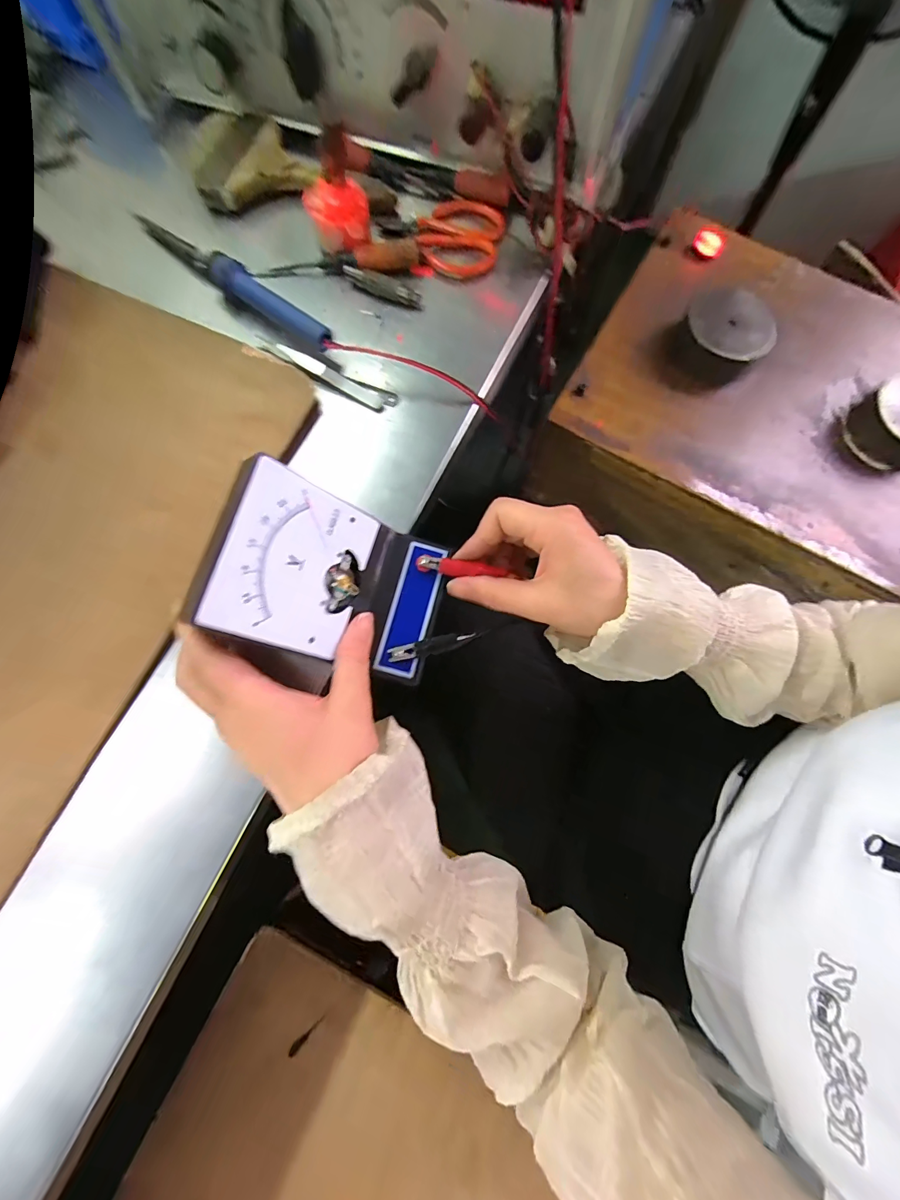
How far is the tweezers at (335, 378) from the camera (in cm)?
32.4
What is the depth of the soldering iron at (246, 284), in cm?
33.7
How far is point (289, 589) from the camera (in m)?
0.20
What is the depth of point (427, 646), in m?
0.26
